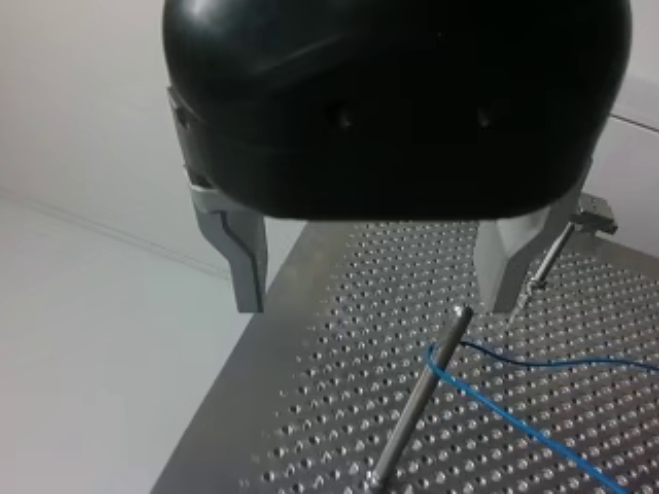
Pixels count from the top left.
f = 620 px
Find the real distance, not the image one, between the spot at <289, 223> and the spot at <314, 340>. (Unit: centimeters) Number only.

95.3

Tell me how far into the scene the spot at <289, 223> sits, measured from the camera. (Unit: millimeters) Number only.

1453

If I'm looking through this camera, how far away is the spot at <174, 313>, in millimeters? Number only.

1445

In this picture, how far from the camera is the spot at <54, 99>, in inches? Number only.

56.4

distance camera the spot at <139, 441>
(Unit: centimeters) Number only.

115.1

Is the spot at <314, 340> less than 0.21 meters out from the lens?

no

